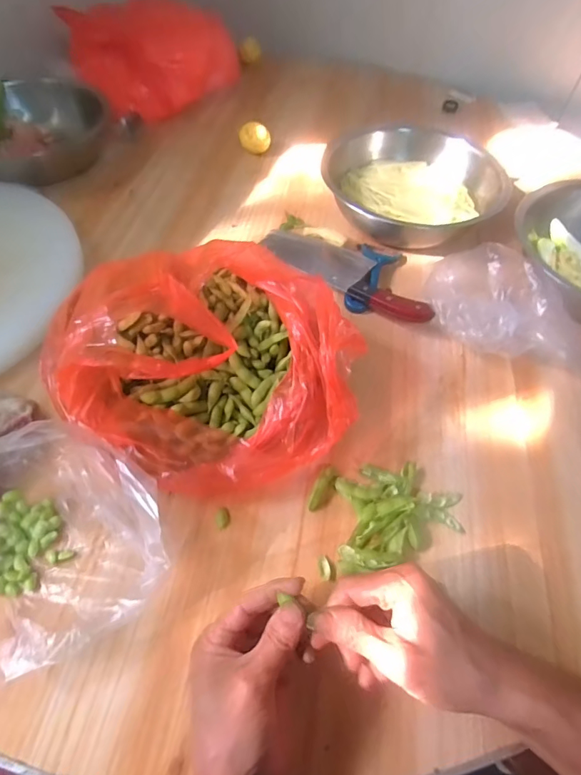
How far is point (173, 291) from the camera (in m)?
0.40
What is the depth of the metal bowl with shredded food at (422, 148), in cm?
70.8
